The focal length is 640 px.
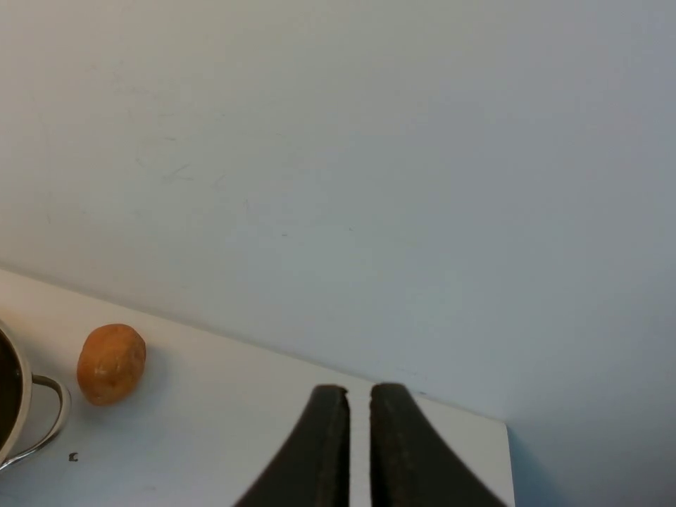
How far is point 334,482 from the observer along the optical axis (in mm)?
87

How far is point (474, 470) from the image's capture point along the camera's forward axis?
673 millimetres

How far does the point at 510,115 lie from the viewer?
505 millimetres

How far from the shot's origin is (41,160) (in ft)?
1.996

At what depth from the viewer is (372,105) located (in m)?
0.519

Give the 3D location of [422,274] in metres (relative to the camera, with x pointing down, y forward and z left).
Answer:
(0.021, 0.620, -0.082)

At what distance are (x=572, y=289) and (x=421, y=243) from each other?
147 mm

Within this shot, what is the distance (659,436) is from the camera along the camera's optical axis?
708 millimetres

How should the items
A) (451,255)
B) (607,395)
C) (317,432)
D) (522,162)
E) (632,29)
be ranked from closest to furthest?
(317,432) < (632,29) < (522,162) < (451,255) < (607,395)

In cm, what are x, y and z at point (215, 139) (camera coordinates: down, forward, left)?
(-10.1, 56.3, 10.8)

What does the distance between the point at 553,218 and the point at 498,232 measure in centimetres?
4.7

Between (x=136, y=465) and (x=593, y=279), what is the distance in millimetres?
443

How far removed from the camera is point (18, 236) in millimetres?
674

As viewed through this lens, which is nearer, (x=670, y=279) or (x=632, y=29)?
(x=632, y=29)

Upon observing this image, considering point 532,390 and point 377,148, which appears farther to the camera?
point 532,390

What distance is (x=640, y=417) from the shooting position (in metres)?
0.693

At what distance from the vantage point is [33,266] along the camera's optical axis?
0.697 meters

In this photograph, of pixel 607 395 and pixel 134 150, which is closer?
pixel 134 150

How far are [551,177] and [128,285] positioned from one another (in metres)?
0.446

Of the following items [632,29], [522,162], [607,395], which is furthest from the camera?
[607,395]

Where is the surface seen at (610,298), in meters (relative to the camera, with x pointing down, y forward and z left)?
(0.042, 0.601, -0.254)

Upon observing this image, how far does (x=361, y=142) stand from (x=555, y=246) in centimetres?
19.7

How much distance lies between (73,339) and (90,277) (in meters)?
0.077
